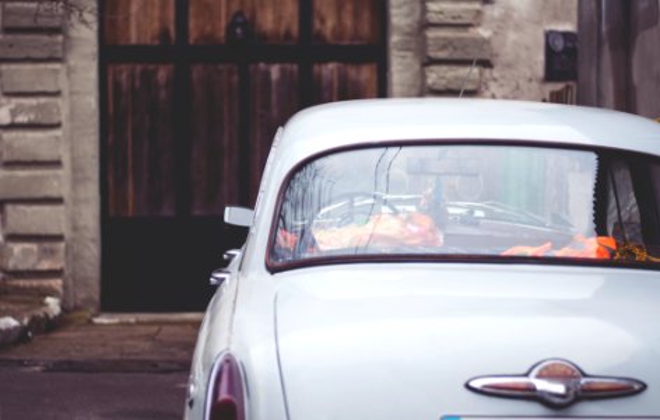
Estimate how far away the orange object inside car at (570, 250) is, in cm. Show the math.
Edges: (511, 247), (615, 250)
True size ≈ 33.4 cm
Size in the image = √((615 - 511)² + (250 - 247)²) = 104 px
Focal length ≈ 1960 px
Distance from the camera = focal length · true size / size in the image = 1960 · 33.4 / 104 = 629.5 cm
